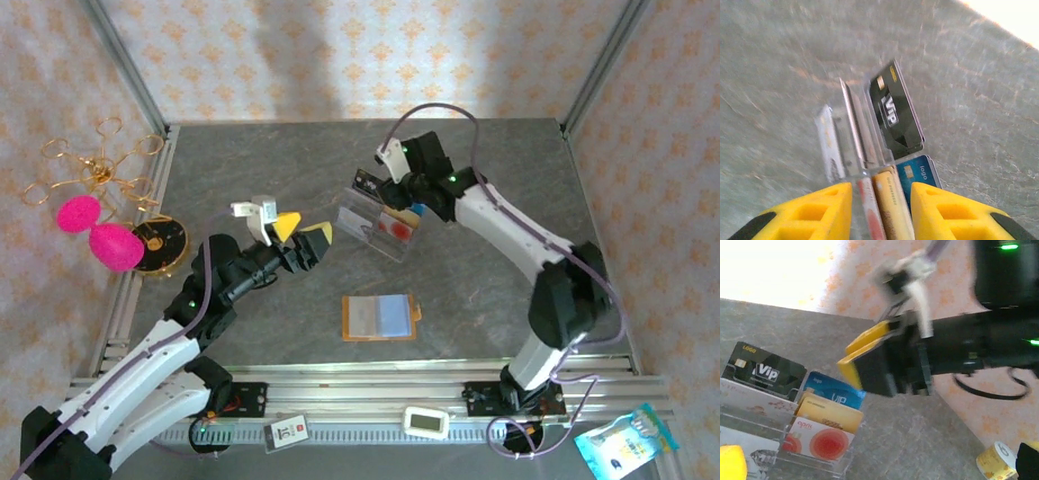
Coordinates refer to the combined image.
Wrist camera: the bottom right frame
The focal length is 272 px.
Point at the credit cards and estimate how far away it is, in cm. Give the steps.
Pixel: (809, 411)
Edges: (799, 402), (858, 425)
Size in the image = √((858 - 799)² + (425 - 402)²) = 63 px
Actual size ≈ 9.0 cm
Depth = focal length × actual size / size in the image = 272 × 9.0 / 63 = 38.9 cm
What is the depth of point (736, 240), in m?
0.52
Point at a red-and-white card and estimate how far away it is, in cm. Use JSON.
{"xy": [816, 442], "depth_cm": 37.2}
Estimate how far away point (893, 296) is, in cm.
24.0
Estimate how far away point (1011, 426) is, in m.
0.72
